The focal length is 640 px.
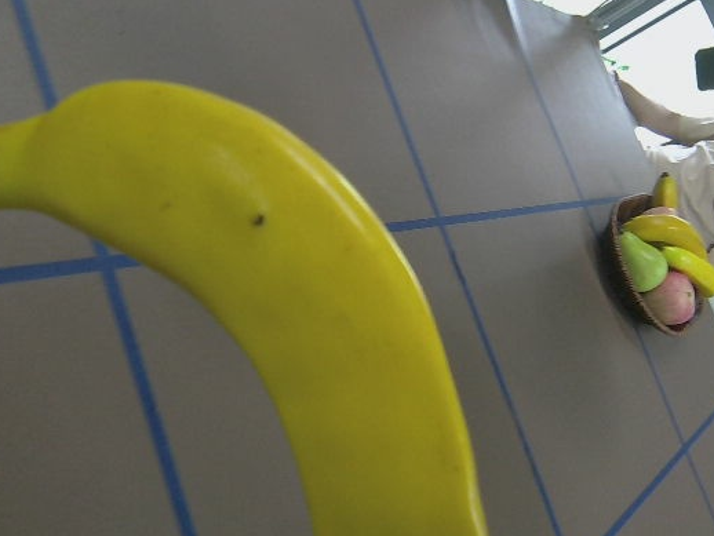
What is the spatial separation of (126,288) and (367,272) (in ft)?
1.151

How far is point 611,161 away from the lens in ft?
3.780

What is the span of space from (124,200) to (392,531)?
3.29 inches

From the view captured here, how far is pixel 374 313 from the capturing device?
0.118 metres

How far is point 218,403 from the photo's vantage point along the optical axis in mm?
453

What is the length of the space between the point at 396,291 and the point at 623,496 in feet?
2.616

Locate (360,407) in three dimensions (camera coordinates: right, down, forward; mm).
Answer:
(1, 26, 119)

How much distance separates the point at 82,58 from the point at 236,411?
0.922ft

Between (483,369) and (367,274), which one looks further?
(483,369)

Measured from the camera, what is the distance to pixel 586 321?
2.893 ft

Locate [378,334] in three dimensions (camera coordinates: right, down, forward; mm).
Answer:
(4, 12, 118)

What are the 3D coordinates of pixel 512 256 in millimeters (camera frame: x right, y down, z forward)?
(194, -14, 802)

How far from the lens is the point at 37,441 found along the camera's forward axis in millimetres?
365

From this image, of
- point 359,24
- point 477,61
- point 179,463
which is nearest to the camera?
point 179,463

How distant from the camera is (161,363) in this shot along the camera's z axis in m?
0.433

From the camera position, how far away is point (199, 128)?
0.129 m

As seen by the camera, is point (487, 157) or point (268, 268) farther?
point (487, 157)

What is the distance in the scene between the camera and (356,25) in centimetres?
73.2

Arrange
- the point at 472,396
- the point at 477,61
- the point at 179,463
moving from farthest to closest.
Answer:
1. the point at 477,61
2. the point at 472,396
3. the point at 179,463

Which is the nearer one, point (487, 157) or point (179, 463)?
point (179, 463)

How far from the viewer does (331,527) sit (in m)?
0.128

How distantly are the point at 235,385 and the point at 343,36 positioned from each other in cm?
42.4

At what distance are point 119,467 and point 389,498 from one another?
320 millimetres
